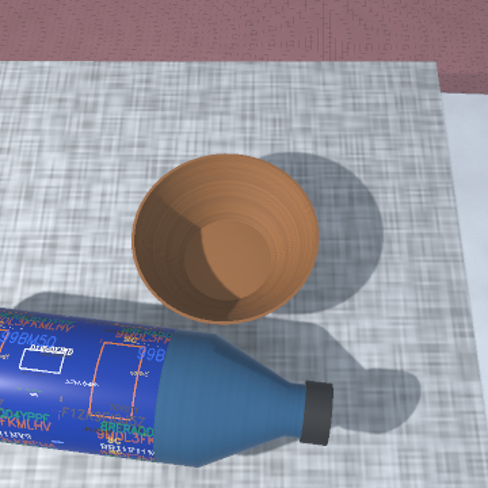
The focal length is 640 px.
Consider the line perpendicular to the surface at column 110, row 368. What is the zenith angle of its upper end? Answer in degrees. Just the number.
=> 5
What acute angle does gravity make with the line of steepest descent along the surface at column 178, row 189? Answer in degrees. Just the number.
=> 32
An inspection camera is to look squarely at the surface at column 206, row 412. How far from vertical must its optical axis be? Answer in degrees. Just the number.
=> 33
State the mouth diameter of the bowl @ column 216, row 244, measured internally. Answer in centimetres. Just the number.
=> 9.8
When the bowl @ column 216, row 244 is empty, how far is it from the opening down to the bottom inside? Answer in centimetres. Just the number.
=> 3.6
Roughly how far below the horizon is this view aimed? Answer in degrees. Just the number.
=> 66
